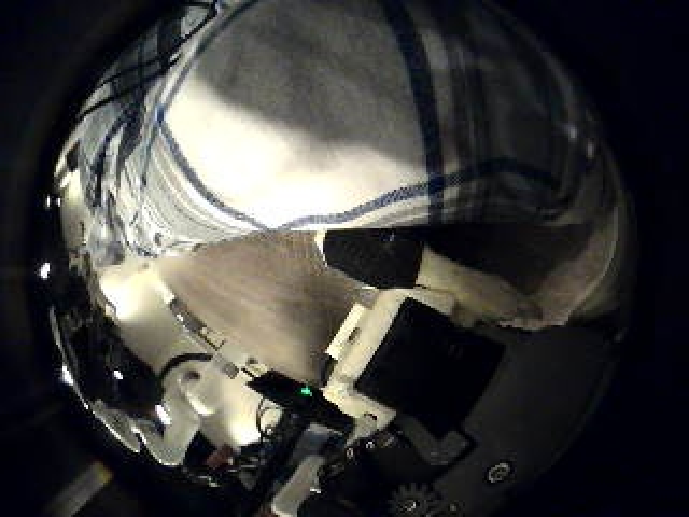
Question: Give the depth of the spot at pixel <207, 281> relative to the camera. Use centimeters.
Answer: 13.9 cm

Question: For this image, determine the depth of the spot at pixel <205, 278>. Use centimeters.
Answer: 13.8 cm

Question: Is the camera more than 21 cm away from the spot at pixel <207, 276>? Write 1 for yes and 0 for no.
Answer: 0

